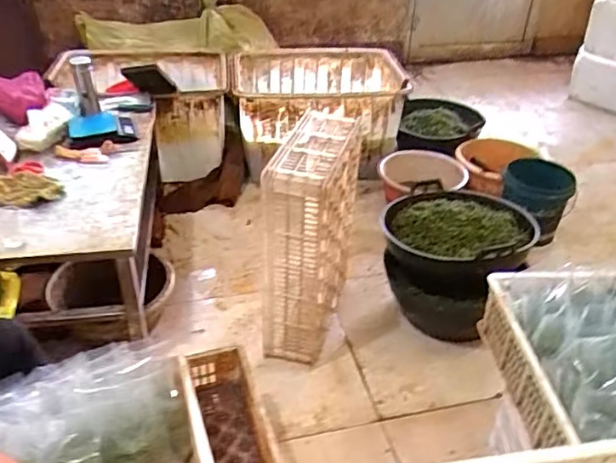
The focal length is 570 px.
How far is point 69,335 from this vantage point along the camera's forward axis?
5.476 feet

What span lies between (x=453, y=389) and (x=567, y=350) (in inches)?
24.73

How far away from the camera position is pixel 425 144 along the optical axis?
110.26 inches

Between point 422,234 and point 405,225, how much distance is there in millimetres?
66

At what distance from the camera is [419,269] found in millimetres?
1837

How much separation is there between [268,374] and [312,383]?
137mm

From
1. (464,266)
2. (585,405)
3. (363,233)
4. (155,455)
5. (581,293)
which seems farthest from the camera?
(363,233)

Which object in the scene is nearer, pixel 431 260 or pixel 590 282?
pixel 590 282

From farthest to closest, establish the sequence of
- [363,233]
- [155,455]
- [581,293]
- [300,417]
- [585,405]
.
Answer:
[363,233] → [300,417] → [581,293] → [155,455] → [585,405]

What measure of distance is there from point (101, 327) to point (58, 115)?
2.716ft

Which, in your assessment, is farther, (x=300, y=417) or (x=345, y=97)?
(x=345, y=97)

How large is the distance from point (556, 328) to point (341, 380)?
0.694 meters

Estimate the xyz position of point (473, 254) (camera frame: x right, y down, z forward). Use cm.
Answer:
(50.0, 6.8, 173.3)

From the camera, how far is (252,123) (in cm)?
257.8

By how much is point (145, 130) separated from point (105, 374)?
3.824 feet

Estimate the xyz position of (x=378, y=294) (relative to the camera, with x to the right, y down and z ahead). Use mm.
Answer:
(252, 227, 2056)

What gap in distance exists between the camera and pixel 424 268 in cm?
182.8

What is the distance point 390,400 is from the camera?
5.499ft

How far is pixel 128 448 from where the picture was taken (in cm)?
111.5

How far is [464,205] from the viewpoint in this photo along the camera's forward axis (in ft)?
6.329

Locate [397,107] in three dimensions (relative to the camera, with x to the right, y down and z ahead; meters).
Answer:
(0.410, -0.566, 2.620)

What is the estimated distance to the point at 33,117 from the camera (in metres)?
2.017
